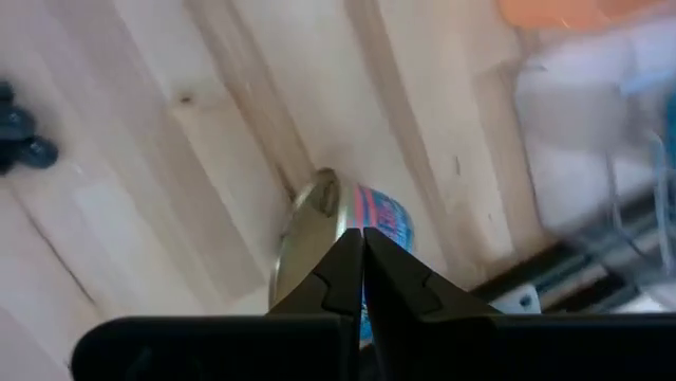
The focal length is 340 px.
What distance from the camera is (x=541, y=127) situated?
0.238m

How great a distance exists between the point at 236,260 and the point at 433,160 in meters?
0.145

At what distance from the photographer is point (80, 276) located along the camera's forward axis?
0.654 feet

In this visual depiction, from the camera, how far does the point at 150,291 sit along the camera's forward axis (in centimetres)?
21.1

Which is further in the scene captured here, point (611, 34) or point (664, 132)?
point (664, 132)

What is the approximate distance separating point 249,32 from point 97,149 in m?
0.104

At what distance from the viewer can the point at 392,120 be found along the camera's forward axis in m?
0.218

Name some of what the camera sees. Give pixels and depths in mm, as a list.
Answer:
- blue-labelled round metal can (390, 216): 165 mm

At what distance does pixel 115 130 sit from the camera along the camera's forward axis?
0.606 feet

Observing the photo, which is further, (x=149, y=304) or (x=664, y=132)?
(x=664, y=132)

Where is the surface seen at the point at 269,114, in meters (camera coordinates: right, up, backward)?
(-0.039, 0.043, -0.201)

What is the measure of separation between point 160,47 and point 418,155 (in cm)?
16.4

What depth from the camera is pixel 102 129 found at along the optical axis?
0.183m

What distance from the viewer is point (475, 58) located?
22.0cm

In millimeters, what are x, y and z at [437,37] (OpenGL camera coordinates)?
(62, 93, -211)

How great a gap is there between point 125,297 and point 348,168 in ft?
0.519

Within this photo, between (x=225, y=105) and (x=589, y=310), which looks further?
(x=589, y=310)

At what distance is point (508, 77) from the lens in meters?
0.228
